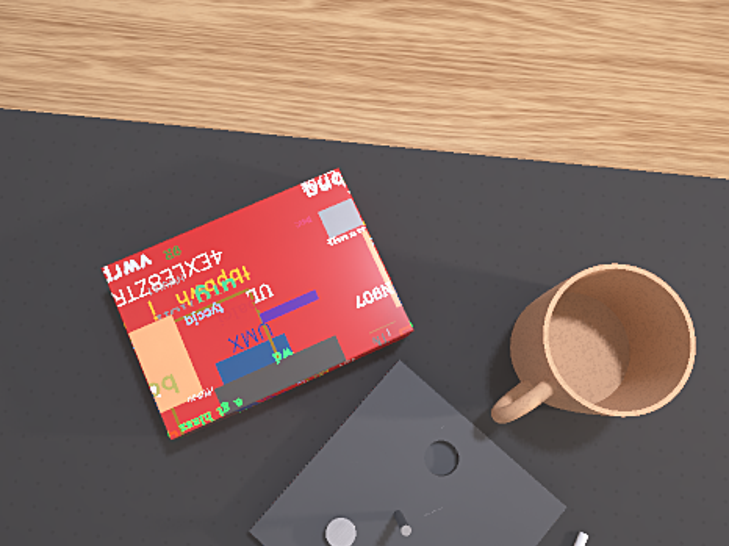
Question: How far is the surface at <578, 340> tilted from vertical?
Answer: 90 deg

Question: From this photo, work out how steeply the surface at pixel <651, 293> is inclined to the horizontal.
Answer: 89 deg

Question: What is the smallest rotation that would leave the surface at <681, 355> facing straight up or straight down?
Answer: 89 deg

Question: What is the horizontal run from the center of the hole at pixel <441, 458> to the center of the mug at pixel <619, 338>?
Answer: 0.12 m

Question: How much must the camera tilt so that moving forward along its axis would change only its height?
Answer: 13 deg

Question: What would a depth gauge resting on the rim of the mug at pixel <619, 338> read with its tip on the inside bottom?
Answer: 0.07 m

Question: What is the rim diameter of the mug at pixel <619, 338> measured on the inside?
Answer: 0.09 m

